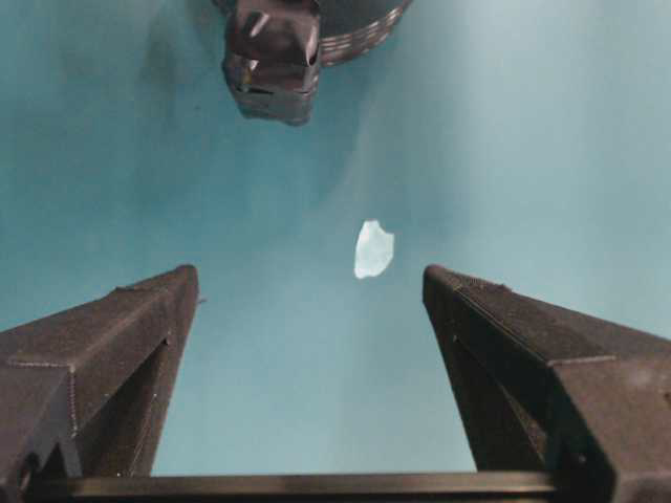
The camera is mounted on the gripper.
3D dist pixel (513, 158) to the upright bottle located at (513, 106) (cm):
not in frame
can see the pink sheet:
false
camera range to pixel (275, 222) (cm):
21
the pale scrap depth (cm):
21
